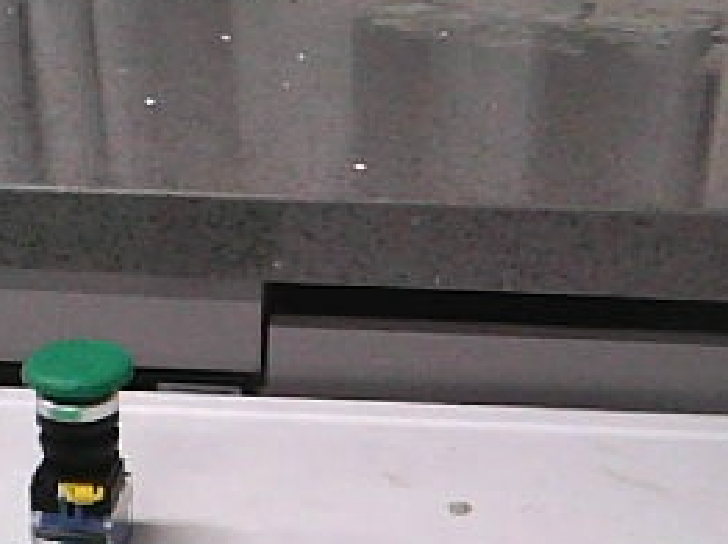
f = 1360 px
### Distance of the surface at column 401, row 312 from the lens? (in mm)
approximately 614 mm

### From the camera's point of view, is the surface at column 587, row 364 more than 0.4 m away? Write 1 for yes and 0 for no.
1

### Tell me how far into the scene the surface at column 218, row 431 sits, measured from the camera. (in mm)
approximately 579 mm

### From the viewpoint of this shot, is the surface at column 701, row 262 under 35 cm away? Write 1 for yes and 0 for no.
0

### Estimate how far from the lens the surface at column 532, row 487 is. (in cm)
approximately 54.7 cm

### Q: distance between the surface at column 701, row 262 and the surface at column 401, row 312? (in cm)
approximately 12.9 cm

